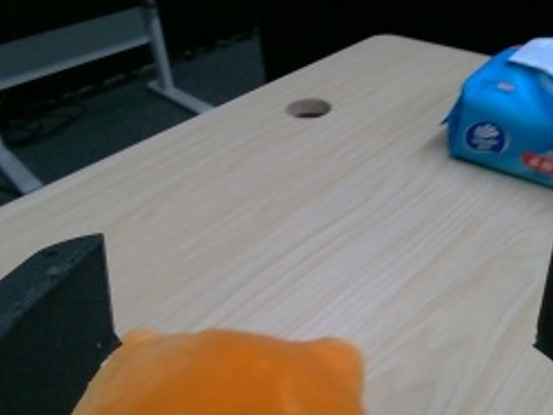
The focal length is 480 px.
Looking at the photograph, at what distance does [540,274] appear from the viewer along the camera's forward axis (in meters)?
0.316

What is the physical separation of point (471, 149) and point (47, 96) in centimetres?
219.3

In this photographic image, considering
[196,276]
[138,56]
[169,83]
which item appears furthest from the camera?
[138,56]

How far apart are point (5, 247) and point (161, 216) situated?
0.123 meters

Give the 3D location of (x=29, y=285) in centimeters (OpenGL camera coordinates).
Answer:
(-3.7, -1.2, -7.2)

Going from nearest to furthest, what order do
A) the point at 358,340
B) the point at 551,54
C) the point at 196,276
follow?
1. the point at 358,340
2. the point at 196,276
3. the point at 551,54

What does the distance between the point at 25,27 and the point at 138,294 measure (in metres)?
2.014

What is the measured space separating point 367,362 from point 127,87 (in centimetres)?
226.6

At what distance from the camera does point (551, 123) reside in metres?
0.360

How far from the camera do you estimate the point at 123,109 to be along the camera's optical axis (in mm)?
2125

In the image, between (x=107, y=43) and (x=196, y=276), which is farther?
(x=107, y=43)

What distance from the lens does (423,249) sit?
1.124 feet

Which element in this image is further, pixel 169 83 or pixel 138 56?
pixel 138 56

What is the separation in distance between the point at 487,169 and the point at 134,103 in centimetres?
198.2

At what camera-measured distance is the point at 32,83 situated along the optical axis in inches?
83.75

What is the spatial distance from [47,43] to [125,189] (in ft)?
5.536

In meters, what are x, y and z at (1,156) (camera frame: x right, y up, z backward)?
(-1.030, 0.190, -1.817)

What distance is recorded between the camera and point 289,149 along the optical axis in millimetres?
465

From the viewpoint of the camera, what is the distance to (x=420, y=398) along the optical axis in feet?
0.830

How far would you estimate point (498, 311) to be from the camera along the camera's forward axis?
0.965 ft

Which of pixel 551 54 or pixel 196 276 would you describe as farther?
pixel 551 54

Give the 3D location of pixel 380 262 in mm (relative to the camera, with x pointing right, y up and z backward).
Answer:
(73, -39, -335)

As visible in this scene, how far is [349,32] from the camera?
124.2 centimetres
